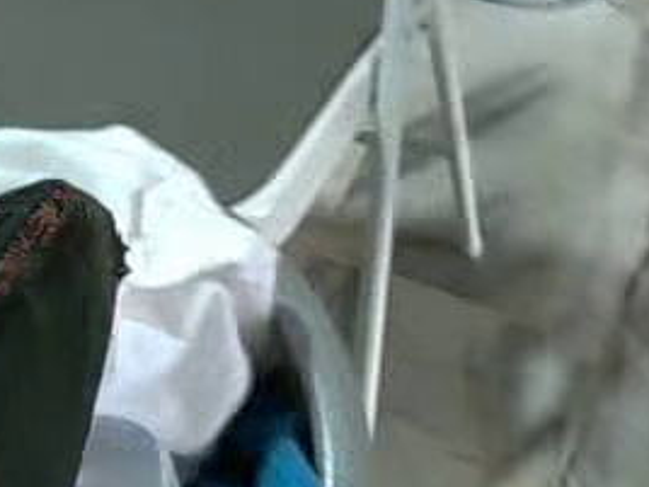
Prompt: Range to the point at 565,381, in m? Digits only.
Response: 1.022

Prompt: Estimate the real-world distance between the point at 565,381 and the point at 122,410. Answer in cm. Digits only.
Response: 83.7

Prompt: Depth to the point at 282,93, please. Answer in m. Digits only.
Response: 0.721

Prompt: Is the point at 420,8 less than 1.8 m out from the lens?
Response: yep

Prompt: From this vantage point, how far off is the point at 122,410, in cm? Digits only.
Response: 24.9

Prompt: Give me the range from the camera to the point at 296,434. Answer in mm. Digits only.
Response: 284

